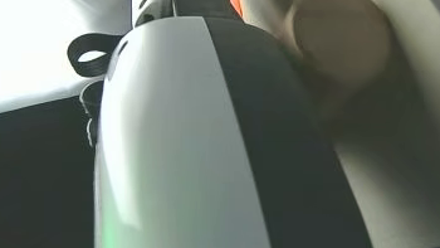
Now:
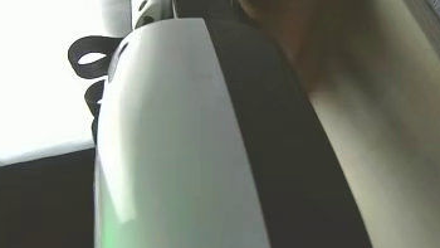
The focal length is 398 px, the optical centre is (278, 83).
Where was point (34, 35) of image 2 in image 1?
out of view
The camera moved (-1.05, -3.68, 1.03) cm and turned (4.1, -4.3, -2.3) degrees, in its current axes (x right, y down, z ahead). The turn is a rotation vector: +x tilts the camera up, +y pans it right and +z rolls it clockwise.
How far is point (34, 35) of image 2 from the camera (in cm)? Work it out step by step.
Same point in image 1: out of view, so can't triangulate
Estimated depth ≈ 35.3 cm
